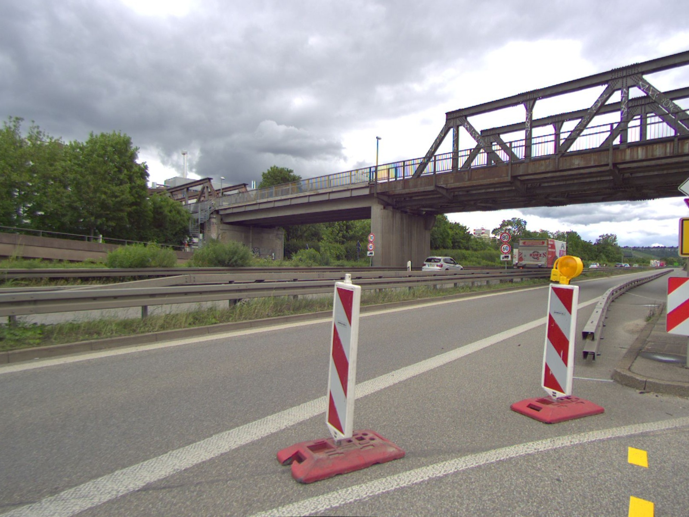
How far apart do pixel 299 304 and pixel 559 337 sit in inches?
269

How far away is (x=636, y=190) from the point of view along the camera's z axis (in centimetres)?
2764

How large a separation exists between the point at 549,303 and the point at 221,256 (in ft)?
59.6

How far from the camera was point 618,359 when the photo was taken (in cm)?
621

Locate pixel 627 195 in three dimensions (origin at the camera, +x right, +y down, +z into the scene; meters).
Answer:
(18.42, -3.91, 28.34)

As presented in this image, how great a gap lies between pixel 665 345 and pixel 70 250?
2901 cm

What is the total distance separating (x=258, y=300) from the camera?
9295 mm

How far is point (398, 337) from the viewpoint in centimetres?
801

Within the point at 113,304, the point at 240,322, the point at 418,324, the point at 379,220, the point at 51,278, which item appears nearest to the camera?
the point at 113,304

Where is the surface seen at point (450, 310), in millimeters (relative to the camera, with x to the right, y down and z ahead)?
(2959, 1408, 11955)

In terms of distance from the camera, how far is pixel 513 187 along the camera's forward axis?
27.5m

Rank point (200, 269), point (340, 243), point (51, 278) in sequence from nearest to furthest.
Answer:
point (51, 278) < point (200, 269) < point (340, 243)

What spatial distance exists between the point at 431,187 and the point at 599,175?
31.3 feet

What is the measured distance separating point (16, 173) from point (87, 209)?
6.33 metres

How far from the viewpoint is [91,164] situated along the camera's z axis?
37383 millimetres

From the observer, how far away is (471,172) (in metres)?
26.7

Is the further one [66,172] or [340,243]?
[340,243]

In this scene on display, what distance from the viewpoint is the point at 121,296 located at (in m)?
7.05

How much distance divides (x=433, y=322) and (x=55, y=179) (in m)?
41.1

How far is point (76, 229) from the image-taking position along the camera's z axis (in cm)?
4058

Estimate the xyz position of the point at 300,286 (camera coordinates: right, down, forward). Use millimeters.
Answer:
(-1129, 689, 10722)

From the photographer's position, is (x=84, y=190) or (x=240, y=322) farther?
(x=84, y=190)
